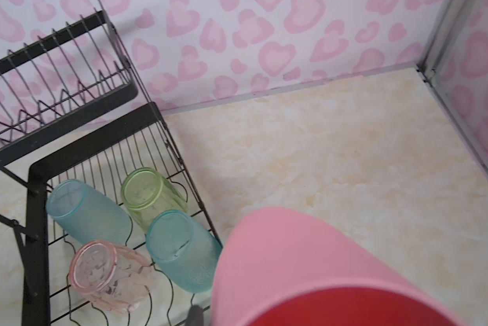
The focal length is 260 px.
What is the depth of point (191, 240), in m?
0.285
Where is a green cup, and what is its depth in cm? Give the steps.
Position in the image: (150, 196)
Edges: (128, 212), (171, 183)
Span in the image = √((171 − 128)² + (212 − 183)²) = 52 px
Physical span ≈ 7.0 cm
Depth = focal length × physical span / span in the image = 260 × 7.0 / 52 = 35.0 cm
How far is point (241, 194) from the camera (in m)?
0.458
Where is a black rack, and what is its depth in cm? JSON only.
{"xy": [98, 163], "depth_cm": 56.7}
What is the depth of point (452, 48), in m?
0.485
